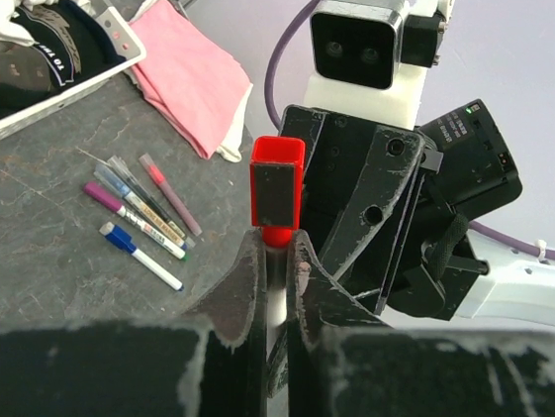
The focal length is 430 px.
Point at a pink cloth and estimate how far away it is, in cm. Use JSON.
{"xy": [195, 83], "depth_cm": 64.6}
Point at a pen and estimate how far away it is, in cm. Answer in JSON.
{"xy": [113, 232], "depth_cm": 42.3}
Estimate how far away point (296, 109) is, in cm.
21.1
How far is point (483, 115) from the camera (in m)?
0.26
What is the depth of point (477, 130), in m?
0.26
